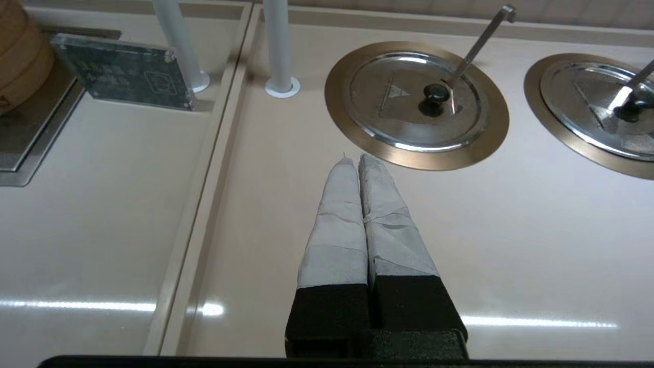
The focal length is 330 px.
Q1. Quick one: depth of point x=579, y=320?
A1. 14.4 inches

Q2. What's the length of the vector from point x=445, y=230 to point x=137, y=292?
A2. 14.5 inches

Q3. Report the depth value at point x=137, y=292.
A3. 14.2 inches

Q4. Tell me the distance from the camera to point x=80, y=345.
A4. 13.0 inches

